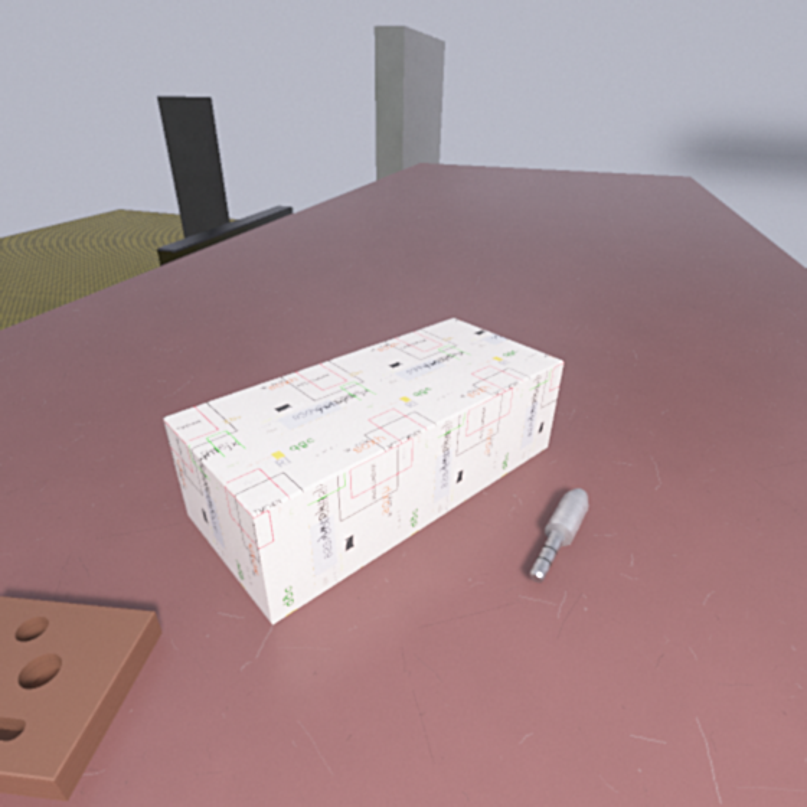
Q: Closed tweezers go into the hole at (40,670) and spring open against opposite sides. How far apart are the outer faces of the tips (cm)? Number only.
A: 1.3
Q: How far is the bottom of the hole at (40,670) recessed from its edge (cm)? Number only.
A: 0.9
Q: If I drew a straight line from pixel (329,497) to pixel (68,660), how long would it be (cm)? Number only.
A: 10.1
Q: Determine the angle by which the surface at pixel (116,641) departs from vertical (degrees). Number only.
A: 90
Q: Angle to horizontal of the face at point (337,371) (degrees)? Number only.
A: 0
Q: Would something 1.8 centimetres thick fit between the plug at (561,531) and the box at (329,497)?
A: yep
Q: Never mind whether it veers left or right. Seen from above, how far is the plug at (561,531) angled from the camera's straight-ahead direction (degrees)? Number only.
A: 32
